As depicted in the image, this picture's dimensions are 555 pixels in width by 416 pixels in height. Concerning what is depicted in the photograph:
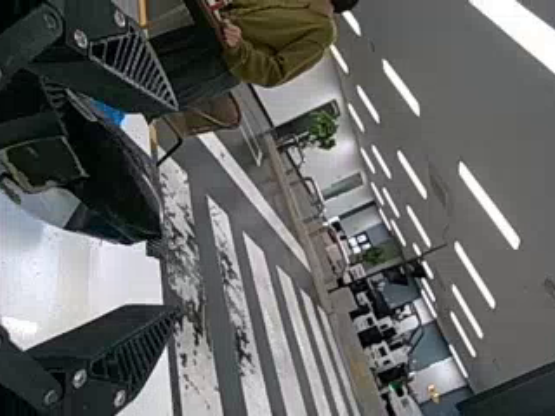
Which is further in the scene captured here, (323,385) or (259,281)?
(323,385)

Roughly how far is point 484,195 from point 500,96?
1505 millimetres

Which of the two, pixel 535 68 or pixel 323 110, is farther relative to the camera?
pixel 323 110

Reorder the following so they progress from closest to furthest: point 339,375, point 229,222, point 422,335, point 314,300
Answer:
point 229,222, point 339,375, point 314,300, point 422,335

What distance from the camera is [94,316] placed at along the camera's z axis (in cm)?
49.1

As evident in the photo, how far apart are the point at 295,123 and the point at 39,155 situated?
8479 millimetres

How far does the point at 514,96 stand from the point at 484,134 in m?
0.808

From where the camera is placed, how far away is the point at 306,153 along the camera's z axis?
8415 mm

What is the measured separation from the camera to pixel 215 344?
7.929ft

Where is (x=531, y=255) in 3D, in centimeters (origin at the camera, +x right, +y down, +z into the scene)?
(273.9, 51.6, 381.3)

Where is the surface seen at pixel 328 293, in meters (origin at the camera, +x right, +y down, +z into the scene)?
(0.954, 1.584, 6.901)

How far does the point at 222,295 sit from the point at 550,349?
4.186 meters

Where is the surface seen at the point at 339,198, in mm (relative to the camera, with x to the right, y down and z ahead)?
(1383, -213, 8313)

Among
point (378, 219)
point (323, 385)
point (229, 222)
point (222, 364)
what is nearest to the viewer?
point (222, 364)

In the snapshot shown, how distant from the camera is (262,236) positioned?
15.542 feet

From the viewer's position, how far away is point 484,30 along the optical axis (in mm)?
2963

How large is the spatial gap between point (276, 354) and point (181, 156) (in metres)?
1.926

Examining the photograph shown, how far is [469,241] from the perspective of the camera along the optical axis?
5.681m

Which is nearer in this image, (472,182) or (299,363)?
(299,363)

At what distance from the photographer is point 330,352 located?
556.9cm

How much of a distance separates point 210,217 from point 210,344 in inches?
49.49

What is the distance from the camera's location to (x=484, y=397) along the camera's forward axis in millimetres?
1331

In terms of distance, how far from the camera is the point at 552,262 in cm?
342.1
